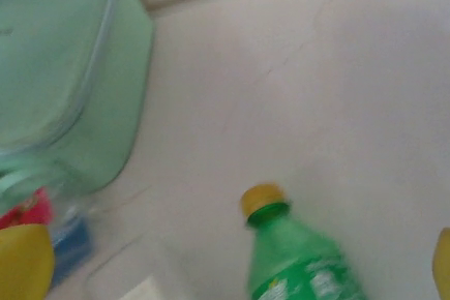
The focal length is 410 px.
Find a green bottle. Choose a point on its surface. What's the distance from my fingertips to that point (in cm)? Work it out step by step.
Where the fingertips would meet: at (243, 246), depth ≈ 9.4 cm
Green bottle: at (312, 293), depth ≈ 20.5 cm
Ahead = object depth − fingertip depth = 20.5 − 9.4 = 11.1 cm
Right of the fingertips ≈ 3.7 cm
Down from the fingertips ≈ 6.4 cm
Straight-line distance = √(ahead² + right² + down²) = √(11.1² + 3.7² + 6.4²) = 13.3 cm
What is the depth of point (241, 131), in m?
0.347
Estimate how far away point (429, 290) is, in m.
0.243
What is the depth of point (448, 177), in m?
0.279
